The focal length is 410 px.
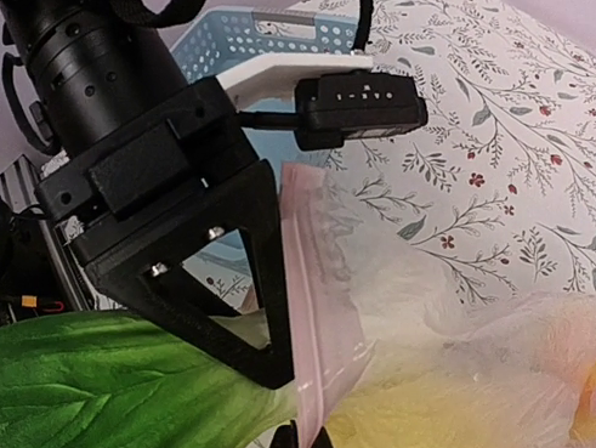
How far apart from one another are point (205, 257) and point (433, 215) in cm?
22.1

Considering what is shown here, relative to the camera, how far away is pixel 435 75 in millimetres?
470

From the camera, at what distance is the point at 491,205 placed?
0.38m

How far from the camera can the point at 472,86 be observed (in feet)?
1.49

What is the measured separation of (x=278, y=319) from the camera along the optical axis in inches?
5.47

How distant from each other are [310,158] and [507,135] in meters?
0.23

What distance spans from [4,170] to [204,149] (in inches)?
22.04

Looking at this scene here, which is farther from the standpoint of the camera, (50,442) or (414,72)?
(414,72)

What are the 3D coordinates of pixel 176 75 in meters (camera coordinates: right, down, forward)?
(-0.046, -0.056, 0.145)

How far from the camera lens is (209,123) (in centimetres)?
11.3

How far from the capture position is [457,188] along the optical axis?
0.39 m

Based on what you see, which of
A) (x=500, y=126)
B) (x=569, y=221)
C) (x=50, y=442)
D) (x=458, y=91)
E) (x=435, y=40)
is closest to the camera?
(x=50, y=442)

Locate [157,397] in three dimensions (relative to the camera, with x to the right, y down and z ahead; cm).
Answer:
(-4.6, 5.7, 12.2)

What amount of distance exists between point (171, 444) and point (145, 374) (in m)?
0.03

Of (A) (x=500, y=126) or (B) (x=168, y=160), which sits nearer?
(B) (x=168, y=160)

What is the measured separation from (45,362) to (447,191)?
369 millimetres

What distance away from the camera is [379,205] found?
0.39 meters

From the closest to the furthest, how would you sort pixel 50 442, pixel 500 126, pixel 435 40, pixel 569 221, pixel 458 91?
pixel 50 442 < pixel 569 221 < pixel 500 126 < pixel 458 91 < pixel 435 40

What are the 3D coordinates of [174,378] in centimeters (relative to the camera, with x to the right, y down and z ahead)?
(-4.2, 5.2, 12.9)

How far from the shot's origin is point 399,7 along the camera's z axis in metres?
0.55

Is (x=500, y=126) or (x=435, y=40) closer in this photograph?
(x=500, y=126)

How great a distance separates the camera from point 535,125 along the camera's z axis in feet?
1.36

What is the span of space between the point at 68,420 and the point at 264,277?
79mm
